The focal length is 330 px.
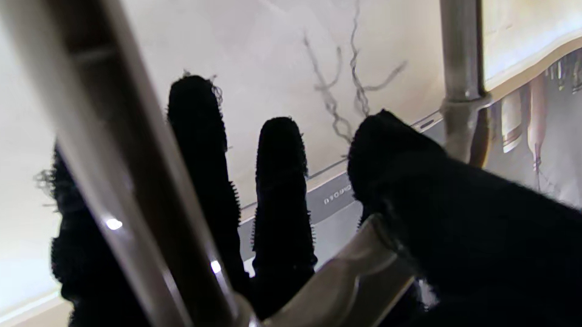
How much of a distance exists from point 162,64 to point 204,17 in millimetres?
59

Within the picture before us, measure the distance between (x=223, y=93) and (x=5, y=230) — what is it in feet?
0.70

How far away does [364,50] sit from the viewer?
1.321 ft

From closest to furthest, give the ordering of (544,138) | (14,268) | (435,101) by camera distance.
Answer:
(14,268) < (435,101) < (544,138)

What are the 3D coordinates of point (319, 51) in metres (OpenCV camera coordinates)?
(0.030, -0.124, 0.369)

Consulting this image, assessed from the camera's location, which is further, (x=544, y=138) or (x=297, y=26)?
(x=544, y=138)

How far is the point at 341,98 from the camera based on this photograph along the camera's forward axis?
400 mm

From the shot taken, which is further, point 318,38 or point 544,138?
point 544,138

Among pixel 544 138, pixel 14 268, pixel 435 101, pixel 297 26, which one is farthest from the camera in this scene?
pixel 544 138

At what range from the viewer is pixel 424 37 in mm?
455

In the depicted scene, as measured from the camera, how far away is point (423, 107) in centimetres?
48.3

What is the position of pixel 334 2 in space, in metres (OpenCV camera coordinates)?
(0.046, -0.177, 0.365)

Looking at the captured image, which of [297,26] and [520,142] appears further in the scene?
[520,142]

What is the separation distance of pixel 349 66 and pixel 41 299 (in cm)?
38.5

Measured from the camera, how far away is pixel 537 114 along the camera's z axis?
688mm

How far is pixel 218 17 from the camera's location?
0.30 meters

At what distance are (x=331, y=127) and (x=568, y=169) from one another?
2.447ft

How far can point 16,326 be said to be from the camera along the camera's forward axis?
0.829 ft

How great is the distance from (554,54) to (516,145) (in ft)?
0.59

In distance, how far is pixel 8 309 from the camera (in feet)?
0.81

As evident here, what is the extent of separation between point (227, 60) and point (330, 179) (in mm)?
184

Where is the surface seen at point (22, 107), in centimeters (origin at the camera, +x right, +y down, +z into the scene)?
(-20.2, -4.2, 22.5)

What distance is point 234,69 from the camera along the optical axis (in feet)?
1.04
